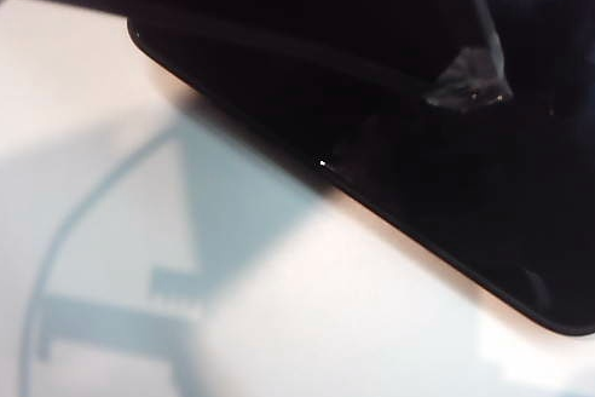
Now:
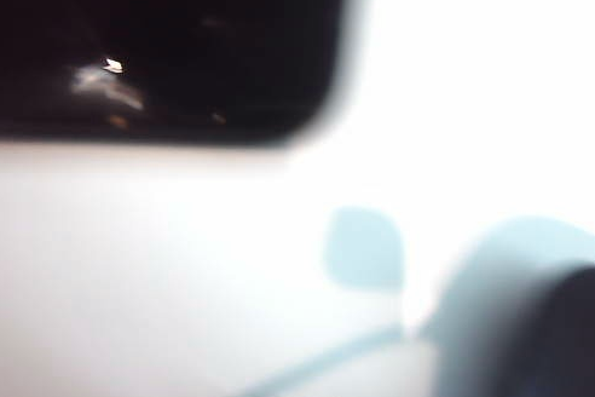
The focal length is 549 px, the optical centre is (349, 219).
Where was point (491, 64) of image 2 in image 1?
out of view
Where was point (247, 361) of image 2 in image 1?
out of view
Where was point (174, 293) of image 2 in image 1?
out of view
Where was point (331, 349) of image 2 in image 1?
out of view
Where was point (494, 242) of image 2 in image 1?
out of view
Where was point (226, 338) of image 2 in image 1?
out of view
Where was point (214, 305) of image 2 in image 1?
out of view
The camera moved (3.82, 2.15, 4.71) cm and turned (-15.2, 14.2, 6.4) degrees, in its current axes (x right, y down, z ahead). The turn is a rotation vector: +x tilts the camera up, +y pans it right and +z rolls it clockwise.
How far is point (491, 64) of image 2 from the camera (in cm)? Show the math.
Same point in image 1: out of view, so can't triangulate
Estimated depth ≈ 10.4 cm
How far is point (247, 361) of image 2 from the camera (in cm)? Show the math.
Same point in image 1: out of view, so can't triangulate
Estimated depth ≈ 11.3 cm
